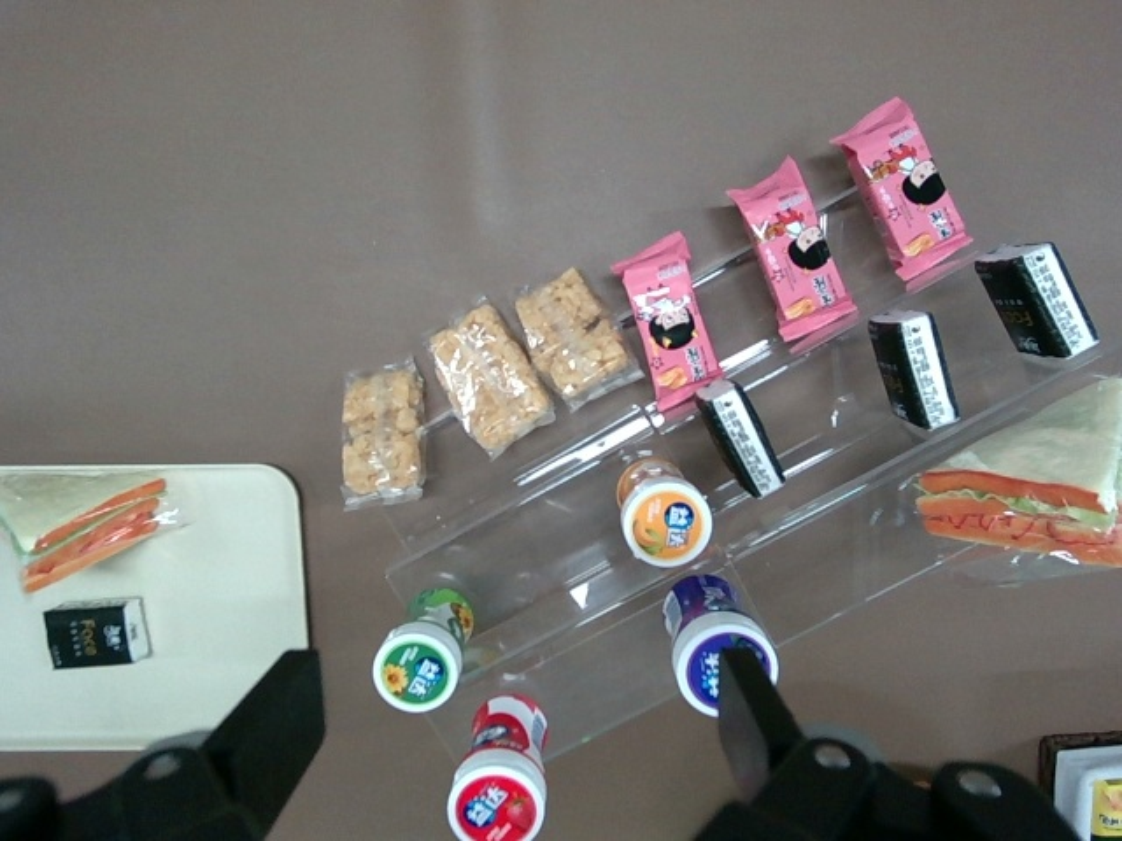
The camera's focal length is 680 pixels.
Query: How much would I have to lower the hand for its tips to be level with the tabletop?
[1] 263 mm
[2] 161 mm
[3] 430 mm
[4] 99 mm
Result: 3
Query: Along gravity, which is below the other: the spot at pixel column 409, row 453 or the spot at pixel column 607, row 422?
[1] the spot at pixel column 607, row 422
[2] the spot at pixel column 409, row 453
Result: 1
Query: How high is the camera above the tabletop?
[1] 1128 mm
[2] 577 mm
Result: 2
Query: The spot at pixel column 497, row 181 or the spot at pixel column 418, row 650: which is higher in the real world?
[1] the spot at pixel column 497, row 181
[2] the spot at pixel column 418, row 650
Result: 2
